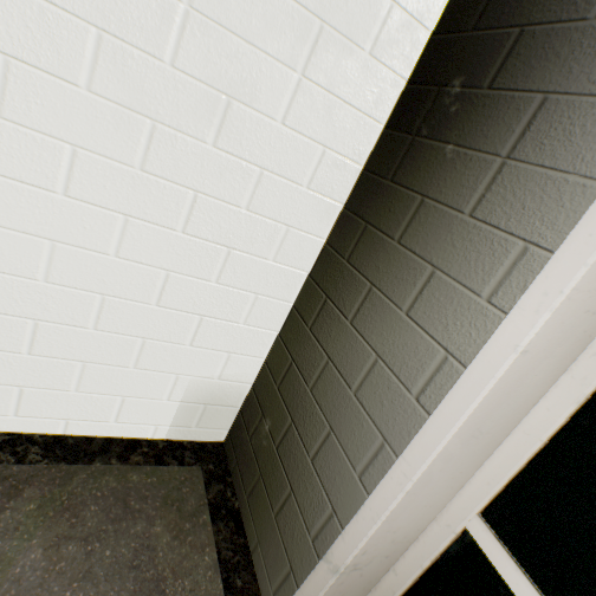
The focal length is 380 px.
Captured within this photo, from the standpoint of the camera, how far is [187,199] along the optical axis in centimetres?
138

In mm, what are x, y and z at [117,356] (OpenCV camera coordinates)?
(-777, 252, 1589)

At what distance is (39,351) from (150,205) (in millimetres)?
747

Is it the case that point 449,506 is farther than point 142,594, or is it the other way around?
point 142,594

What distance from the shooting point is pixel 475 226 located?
106 cm

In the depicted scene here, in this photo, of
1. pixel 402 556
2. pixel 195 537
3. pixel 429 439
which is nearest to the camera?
pixel 429 439

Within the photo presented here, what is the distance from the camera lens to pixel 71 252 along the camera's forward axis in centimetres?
132

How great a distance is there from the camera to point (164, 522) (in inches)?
61.0

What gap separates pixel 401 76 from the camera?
1.45 metres

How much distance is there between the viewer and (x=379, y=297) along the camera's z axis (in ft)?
4.32

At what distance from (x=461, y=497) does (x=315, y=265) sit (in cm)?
102

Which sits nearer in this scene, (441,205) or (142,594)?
(441,205)

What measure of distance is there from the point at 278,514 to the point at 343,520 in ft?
1.32

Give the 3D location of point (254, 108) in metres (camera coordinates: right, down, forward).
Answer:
(-0.15, -0.65, 1.31)

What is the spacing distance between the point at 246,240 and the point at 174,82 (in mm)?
597

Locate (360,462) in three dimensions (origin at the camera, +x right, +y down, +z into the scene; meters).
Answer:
(0.20, 0.53, 1.21)

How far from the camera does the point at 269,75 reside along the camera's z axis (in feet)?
4.20

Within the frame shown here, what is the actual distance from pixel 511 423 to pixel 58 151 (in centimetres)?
153

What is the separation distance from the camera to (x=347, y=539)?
1152mm

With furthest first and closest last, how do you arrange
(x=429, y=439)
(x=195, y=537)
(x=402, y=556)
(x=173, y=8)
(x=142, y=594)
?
(x=195, y=537) → (x=142, y=594) → (x=402, y=556) → (x=173, y=8) → (x=429, y=439)

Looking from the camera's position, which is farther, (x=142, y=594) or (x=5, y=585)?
(x=142, y=594)

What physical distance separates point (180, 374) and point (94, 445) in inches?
20.1

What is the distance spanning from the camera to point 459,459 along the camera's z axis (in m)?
1.02
